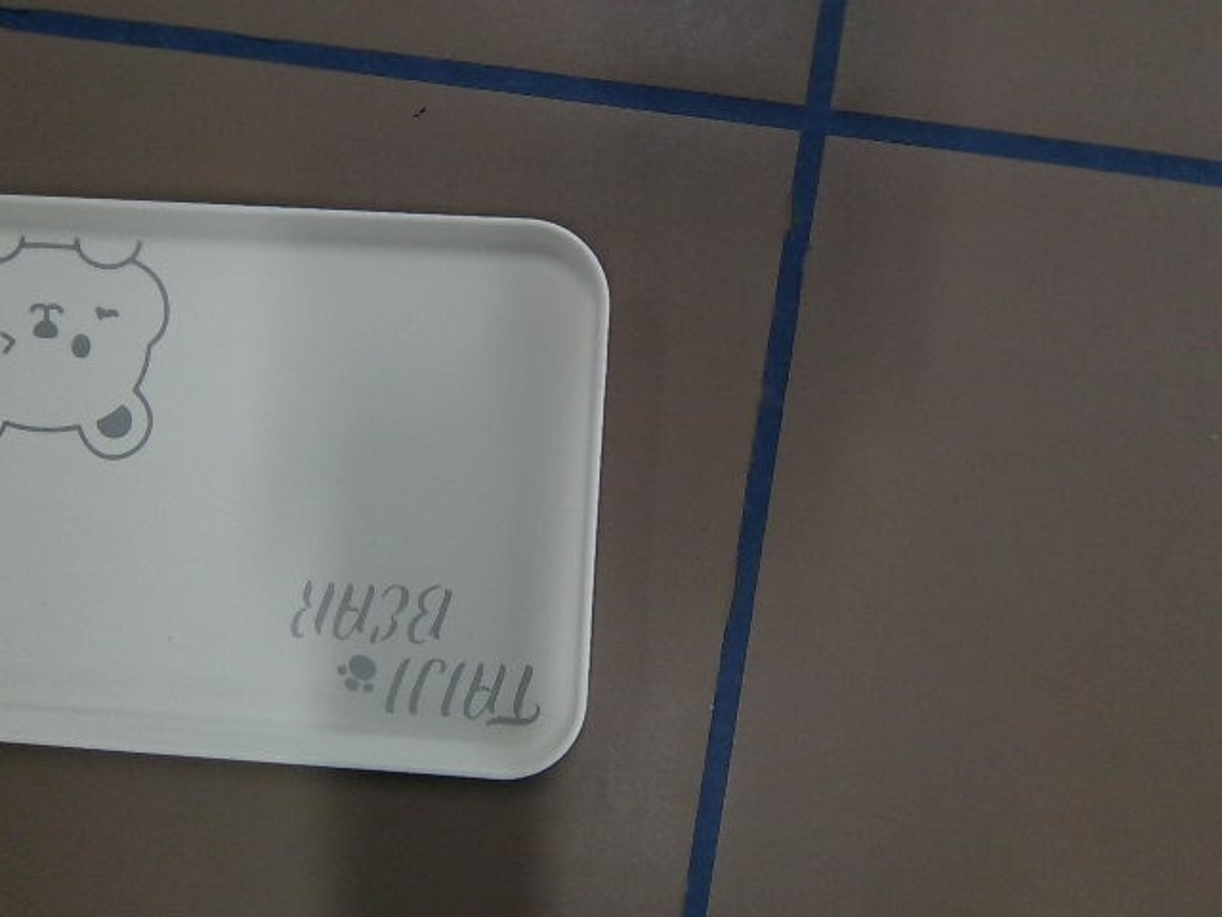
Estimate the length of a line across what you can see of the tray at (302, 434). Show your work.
True size ≈ 22.6 cm
Edges: (281, 762), (306, 210)
Size in pixels = √((306 − 281)² + (762 − 210)²) = 553 px
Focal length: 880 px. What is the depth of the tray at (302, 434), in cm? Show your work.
Depth = focal length × true size / size in pixels = 880 × 22.6 / 553 = 36.0 cm
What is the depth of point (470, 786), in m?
0.366
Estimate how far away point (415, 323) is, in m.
0.360
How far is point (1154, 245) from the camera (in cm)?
35.2
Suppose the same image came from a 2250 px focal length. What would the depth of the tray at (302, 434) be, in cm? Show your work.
Depth = focal length × true size / size in pixels = 2250 × 22.6 / 553 = 92.0 cm
